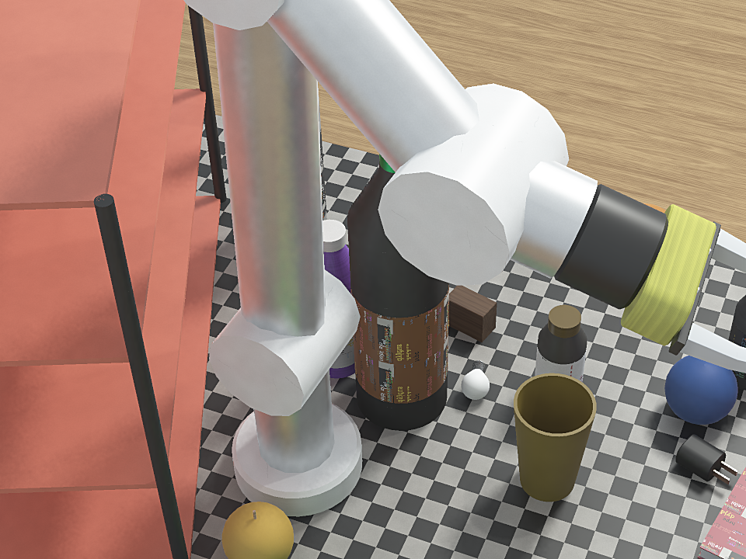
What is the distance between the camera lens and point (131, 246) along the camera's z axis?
107.9 cm

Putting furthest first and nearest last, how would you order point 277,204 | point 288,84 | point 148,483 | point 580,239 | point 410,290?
point 410,290, point 148,483, point 277,204, point 288,84, point 580,239

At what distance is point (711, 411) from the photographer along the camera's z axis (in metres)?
1.287

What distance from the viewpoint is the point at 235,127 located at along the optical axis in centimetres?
98.5

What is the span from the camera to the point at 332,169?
1.604m

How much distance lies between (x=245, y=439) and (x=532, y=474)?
0.858 feet

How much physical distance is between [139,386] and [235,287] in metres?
0.468

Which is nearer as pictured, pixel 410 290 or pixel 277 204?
pixel 277 204

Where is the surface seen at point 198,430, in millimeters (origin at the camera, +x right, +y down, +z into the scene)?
(-165, 143, 1330)

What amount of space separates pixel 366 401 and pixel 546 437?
0.205 metres

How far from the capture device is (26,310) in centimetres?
103.3

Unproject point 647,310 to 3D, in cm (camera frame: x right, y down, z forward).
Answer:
(16.9, 1.9, 86.6)

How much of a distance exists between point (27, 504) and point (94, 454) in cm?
18.6

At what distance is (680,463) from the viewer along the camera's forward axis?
128.3 centimetres

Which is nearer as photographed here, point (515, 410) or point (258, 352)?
point (258, 352)

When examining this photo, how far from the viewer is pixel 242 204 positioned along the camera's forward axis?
103.8 centimetres

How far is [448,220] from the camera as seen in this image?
2.844 feet
